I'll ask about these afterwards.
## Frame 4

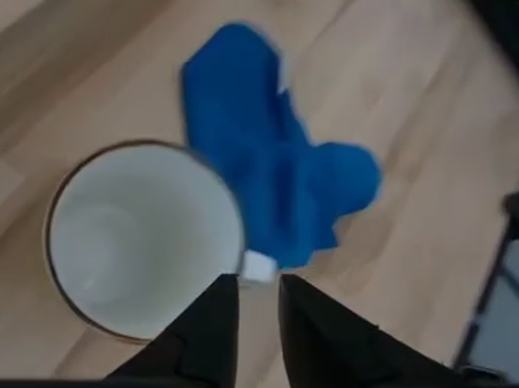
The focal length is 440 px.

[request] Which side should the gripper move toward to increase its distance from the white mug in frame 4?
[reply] right
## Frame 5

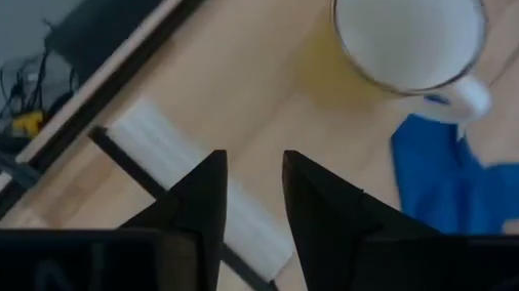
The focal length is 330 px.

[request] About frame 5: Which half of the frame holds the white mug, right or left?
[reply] right
